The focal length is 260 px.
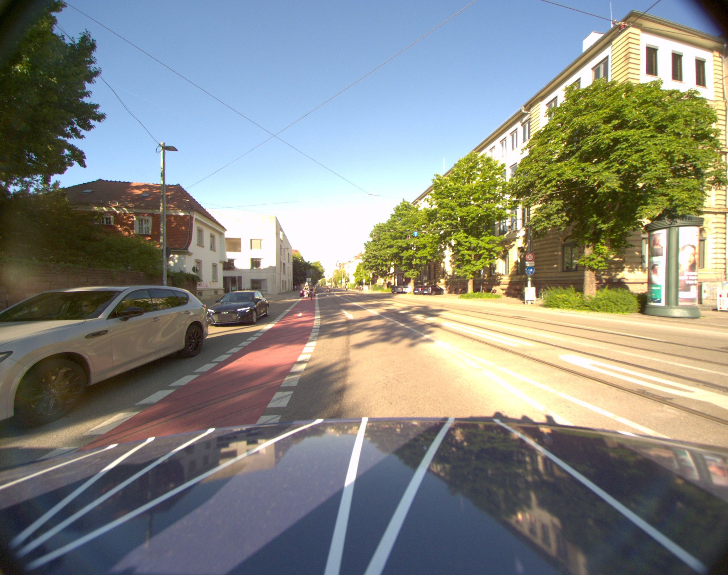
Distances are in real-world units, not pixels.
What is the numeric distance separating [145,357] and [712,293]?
27.3 metres

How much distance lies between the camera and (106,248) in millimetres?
14630

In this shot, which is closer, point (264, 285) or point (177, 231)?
point (177, 231)

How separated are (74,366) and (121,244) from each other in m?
15.7

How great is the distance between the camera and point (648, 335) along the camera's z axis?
8.27 meters

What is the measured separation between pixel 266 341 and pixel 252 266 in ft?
131

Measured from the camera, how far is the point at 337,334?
8837 millimetres

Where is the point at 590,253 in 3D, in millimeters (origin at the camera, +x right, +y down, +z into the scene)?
(12870, -2105, 14599)

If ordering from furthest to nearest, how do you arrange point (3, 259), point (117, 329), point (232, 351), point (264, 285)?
point (264, 285), point (3, 259), point (232, 351), point (117, 329)

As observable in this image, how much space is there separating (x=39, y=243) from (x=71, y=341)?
12577mm

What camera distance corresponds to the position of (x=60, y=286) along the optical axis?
9939 mm

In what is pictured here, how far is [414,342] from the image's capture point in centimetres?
740

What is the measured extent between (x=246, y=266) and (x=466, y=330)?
138 ft

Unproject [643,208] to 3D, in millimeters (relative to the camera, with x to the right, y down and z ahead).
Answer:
(14757, -4371, 13591)

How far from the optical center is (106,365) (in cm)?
380

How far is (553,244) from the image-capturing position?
22935 millimetres

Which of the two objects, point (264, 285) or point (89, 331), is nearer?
point (89, 331)

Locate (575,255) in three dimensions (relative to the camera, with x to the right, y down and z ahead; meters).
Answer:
(20.87, -3.52, 25.46)

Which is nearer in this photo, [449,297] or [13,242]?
[13,242]

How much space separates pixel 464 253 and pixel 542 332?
1740 centimetres

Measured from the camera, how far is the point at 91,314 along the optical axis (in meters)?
4.68

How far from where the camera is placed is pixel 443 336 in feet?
26.6

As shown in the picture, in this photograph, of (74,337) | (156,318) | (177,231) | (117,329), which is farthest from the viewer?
(177,231)
